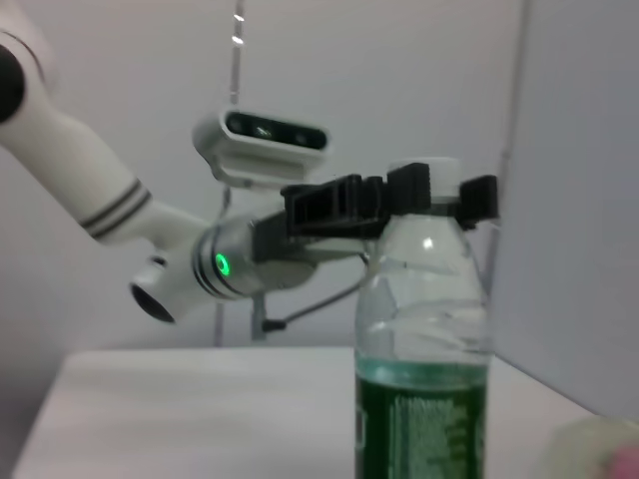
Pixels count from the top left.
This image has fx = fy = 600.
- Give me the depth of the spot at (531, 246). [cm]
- I'd estimate 84.3 centimetres.
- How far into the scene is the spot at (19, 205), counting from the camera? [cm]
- The spot at (19, 205) sits about 75.5 centimetres away.
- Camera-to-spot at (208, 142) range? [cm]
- 37.5 centimetres from the camera.
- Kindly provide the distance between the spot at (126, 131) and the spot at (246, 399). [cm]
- About 38.0 centimetres.
